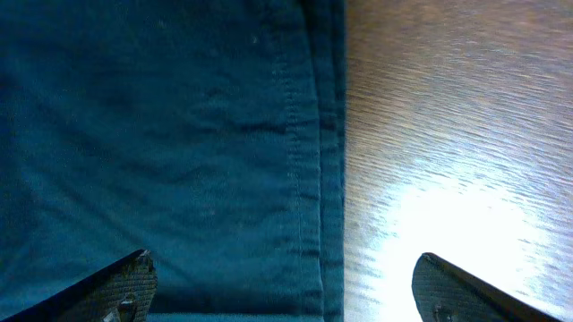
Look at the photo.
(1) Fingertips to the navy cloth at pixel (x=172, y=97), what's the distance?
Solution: 88mm
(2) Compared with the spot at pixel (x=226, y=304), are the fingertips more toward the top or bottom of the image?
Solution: top
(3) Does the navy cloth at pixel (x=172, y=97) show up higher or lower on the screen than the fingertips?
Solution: higher
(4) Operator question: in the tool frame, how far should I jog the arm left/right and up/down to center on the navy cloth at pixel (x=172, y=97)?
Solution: left by 50mm; up by 43mm
